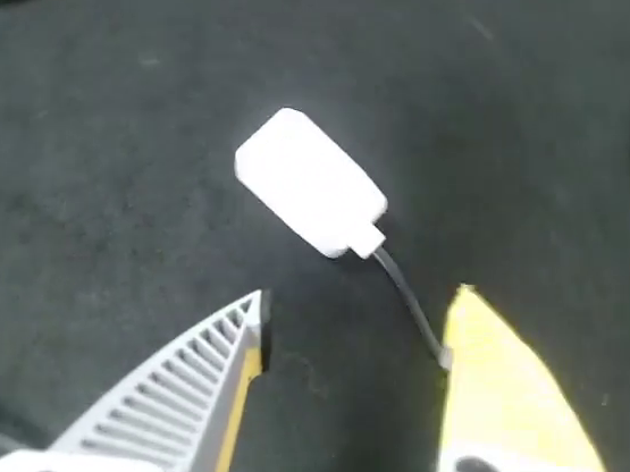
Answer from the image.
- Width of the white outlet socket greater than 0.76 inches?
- Yep.
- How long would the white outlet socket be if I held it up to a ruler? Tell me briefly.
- Roughly 2.4 inches.
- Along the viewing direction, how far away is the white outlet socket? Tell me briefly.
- Maybe 7.2 inches.
